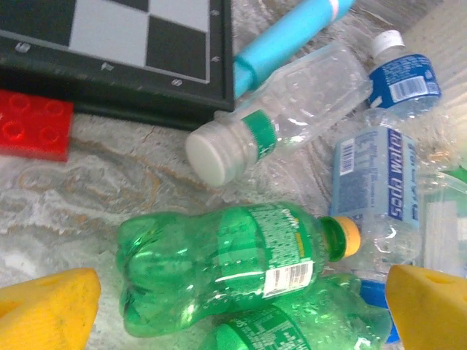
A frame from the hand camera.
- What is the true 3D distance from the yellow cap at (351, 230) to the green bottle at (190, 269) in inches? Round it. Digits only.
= 5
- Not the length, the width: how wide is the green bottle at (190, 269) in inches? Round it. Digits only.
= 2
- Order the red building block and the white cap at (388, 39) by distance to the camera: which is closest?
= red building block
